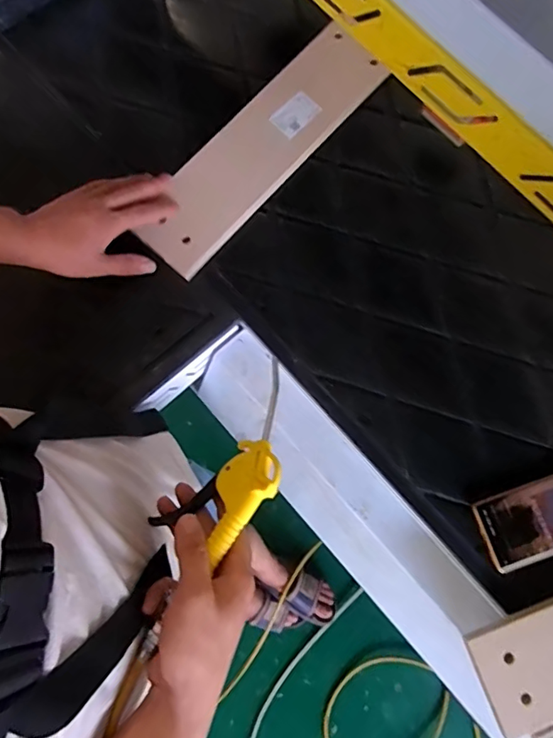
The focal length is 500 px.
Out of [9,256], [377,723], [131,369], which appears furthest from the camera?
[377,723]

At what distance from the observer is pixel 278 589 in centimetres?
127.0

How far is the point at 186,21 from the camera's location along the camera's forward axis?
2.331 ft

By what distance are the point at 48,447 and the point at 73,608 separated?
0.111 metres

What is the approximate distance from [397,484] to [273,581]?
0.778m

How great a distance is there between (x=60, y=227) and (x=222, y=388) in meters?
0.283

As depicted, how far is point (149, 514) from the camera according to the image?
0.456m

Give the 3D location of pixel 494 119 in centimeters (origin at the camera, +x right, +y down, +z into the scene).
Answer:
(15.8, -18.1, 36.4)

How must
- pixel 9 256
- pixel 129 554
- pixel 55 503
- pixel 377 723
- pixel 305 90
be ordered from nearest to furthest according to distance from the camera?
pixel 55 503, pixel 129 554, pixel 9 256, pixel 305 90, pixel 377 723

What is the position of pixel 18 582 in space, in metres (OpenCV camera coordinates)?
(-0.144, 0.119, 0.281)

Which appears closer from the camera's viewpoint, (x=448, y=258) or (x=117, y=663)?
(x=117, y=663)

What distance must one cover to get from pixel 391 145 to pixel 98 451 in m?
0.524

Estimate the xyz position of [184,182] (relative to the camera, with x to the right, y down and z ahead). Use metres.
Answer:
(-0.112, -0.227, 0.611)

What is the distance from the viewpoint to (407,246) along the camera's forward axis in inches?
24.50

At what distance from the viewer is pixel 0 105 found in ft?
2.219

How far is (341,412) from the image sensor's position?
0.581 meters

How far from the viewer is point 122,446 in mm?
484

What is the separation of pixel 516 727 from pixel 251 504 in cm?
37.1

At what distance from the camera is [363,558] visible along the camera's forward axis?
0.648 metres

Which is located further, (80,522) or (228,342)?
(228,342)

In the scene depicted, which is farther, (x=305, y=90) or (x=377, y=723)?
(x=377, y=723)

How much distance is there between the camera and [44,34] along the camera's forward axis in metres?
0.679

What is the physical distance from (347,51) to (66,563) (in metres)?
0.675
